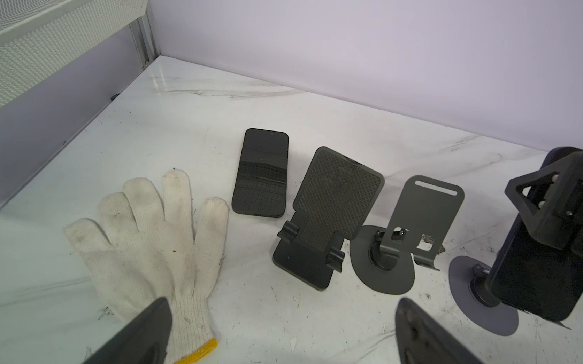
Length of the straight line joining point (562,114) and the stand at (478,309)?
Looks like 46.5 centimeters.
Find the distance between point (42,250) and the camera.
That's 24.3 centimeters.
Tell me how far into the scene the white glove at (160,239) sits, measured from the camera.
Looks like 26.3 centimeters.
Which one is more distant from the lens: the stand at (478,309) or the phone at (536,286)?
The stand is deeper.
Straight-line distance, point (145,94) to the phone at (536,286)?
Estimated: 58.0 centimeters.
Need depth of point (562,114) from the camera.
Close to 48.2 centimeters.
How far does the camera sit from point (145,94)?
Approximately 40.8 centimeters.
